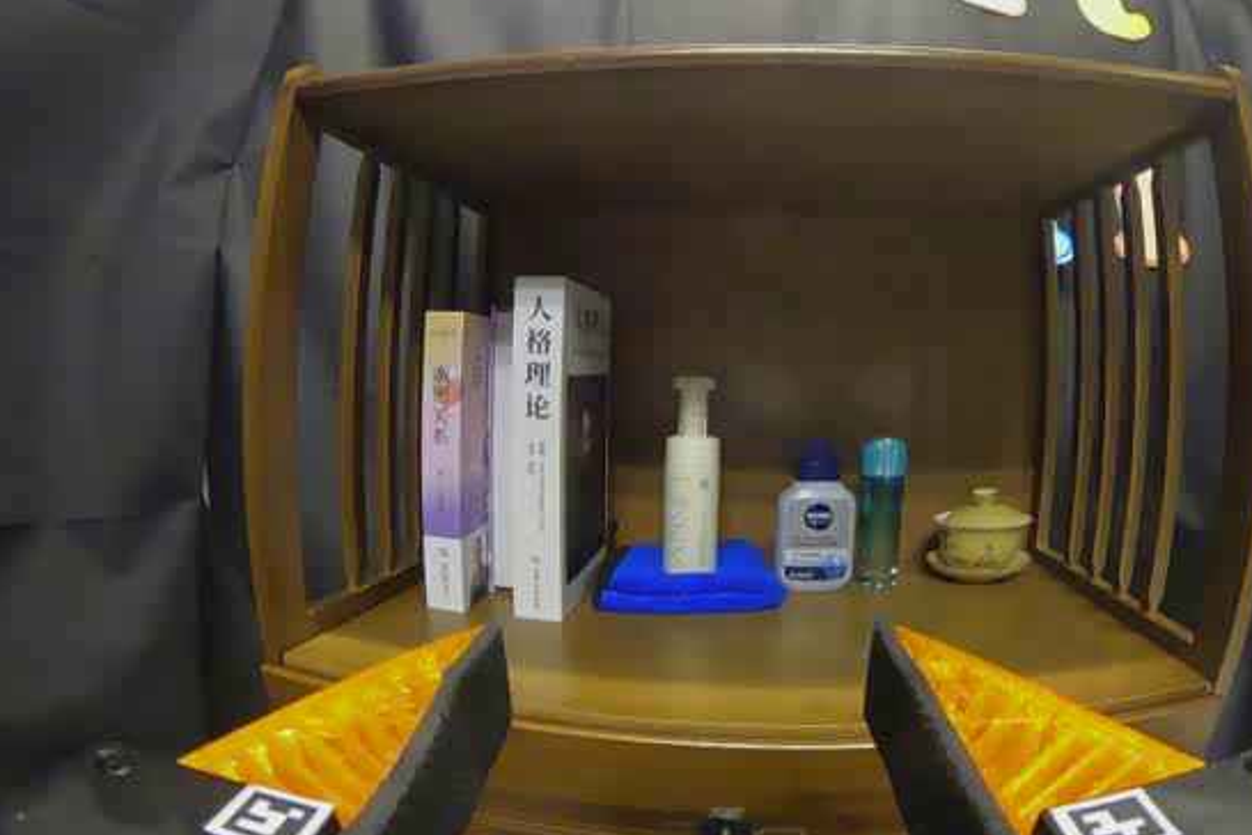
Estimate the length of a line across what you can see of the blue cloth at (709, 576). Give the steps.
True size: about 12.9 cm
Edge pixels: (611, 576), (773, 576)
Apparent size = 773 - 611 = 162 px
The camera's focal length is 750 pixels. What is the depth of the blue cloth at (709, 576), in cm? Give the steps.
Distance from the camera = focal length * true size / apparent size = 750 * 12.9 / 162 = 59.7 cm
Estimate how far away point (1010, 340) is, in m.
0.74
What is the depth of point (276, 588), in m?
0.39
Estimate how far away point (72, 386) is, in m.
0.66
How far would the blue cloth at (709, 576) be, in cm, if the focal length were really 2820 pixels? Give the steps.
Distance from the camera = focal length * true size / apparent size = 2820 * 12.9 / 162 = 224.6 cm
